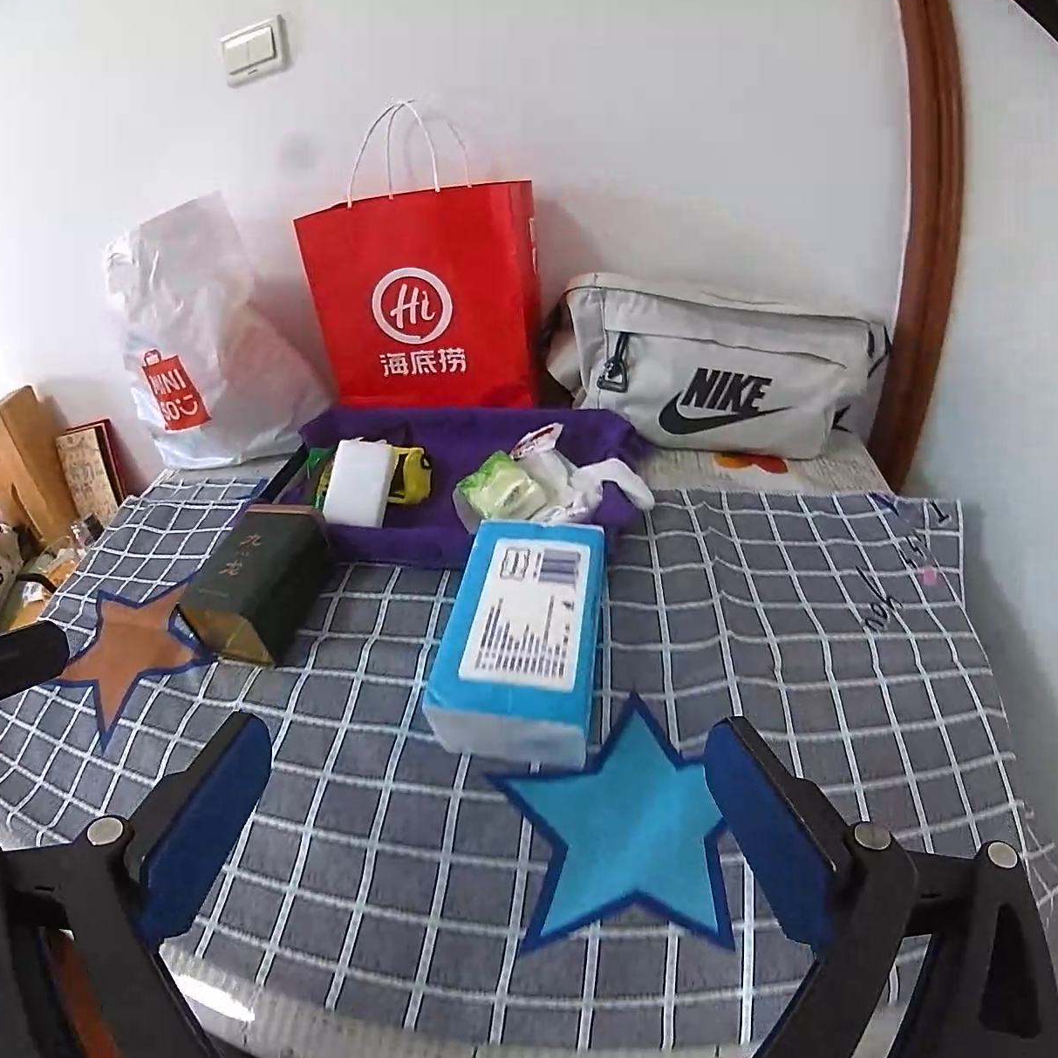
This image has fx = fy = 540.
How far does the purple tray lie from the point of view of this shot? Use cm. The purple tray is at a depth of 42.6 centimetres.
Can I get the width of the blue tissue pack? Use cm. The width of the blue tissue pack is 9.1 centimetres.
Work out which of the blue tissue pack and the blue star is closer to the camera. For the blue tissue pack versus the blue star, closer to the camera is the blue star.
